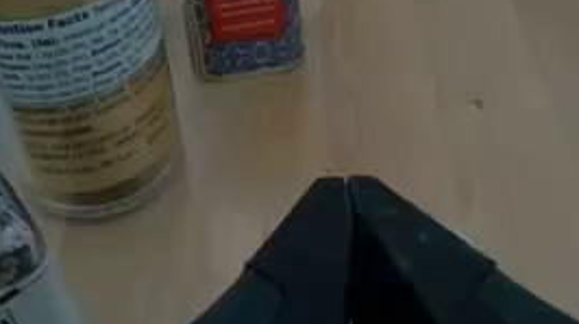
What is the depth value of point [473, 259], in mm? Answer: 78 millimetres.
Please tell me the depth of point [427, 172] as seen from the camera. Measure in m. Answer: 0.249 metres.
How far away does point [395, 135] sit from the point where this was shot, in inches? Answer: 10.3 inches.
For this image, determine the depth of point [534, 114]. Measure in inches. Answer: 10.5 inches.
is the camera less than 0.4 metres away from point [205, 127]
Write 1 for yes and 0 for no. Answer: 1
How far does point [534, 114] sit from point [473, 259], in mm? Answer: 204 millimetres.
